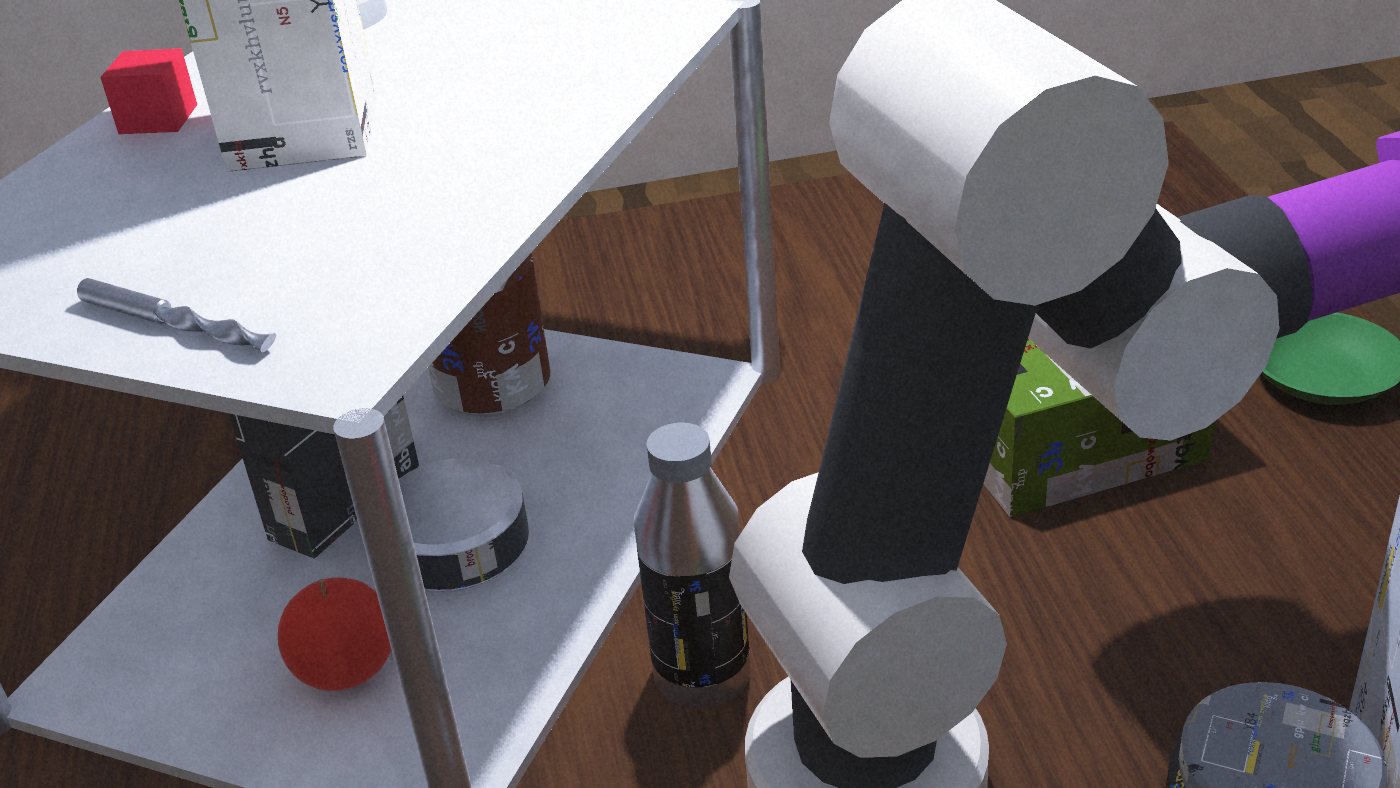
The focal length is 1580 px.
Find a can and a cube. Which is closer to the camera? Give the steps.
Can: pixel (464, 521), depth ≈ 88.8 cm
Cube: pixel (149, 91), depth ≈ 80.6 cm
Compare the depths: 80.6 < 88.8
Closer to the camera: cube
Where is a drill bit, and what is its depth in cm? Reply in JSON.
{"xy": [169, 314], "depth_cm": 65.8}
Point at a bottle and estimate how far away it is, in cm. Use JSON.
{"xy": [690, 572], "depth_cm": 76.4}
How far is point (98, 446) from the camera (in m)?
1.047
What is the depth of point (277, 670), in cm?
85.3
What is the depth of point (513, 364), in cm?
100.7
